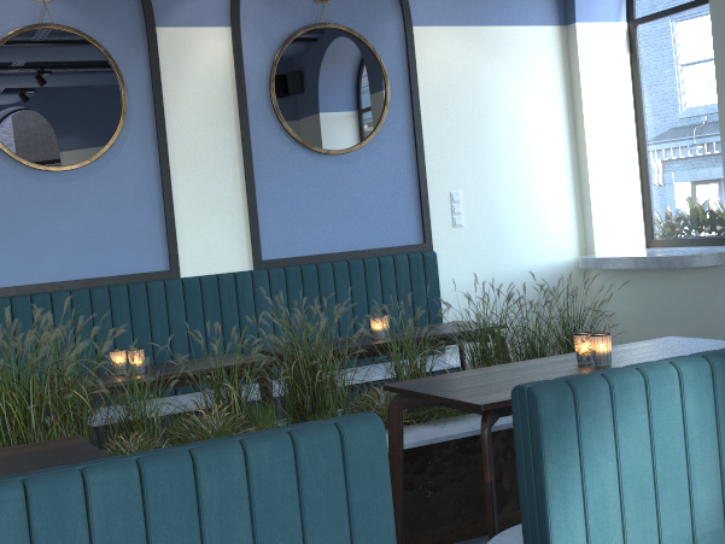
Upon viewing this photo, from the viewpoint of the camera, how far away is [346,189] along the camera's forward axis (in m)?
7.03

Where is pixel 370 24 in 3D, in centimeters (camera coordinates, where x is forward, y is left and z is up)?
(710, -6, 165)

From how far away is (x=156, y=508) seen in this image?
2120 mm

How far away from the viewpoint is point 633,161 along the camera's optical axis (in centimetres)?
795

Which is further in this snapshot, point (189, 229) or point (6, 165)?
point (189, 229)

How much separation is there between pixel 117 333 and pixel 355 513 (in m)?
2.23

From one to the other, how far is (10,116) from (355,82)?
7.27ft

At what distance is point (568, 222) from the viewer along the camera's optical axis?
7817 millimetres

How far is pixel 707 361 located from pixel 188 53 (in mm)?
4527

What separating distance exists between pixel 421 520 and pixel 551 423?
6.60 feet

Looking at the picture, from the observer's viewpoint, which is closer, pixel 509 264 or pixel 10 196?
pixel 10 196

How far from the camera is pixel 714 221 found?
7.39 meters

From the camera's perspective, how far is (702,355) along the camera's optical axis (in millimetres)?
2815

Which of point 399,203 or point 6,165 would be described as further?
point 399,203

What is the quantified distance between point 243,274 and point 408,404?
9.08ft

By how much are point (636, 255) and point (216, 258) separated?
2778 millimetres

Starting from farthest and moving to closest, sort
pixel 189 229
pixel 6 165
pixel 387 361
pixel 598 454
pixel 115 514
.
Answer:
pixel 387 361 > pixel 189 229 > pixel 6 165 > pixel 598 454 > pixel 115 514

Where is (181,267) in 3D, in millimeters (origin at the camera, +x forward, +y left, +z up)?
(6532, 1107, 30)

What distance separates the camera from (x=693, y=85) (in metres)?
7.43

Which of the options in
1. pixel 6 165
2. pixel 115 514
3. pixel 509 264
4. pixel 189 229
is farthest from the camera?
pixel 509 264

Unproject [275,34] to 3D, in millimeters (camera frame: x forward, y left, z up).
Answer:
(6803, 555, 1517)

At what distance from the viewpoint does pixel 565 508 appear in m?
2.56

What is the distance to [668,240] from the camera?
7.78 metres
